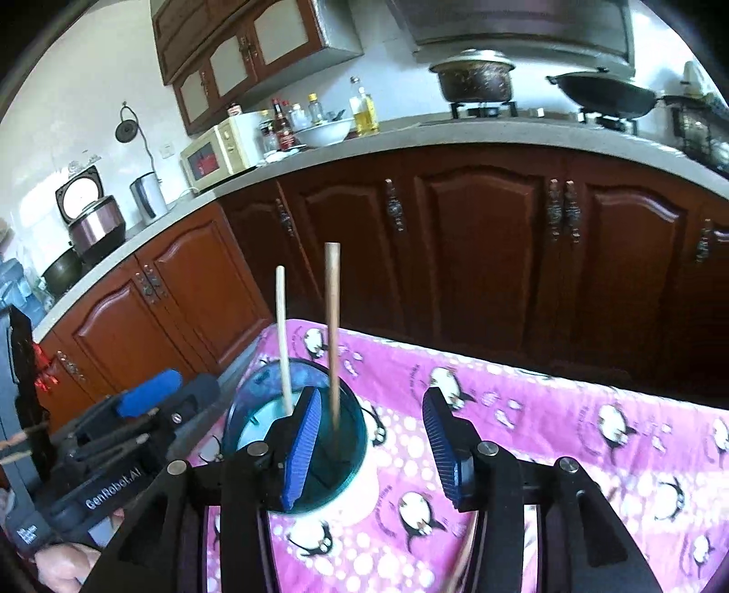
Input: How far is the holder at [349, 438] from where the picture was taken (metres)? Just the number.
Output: 0.201
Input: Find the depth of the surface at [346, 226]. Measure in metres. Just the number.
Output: 0.787
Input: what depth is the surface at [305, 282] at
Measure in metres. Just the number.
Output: 1.046
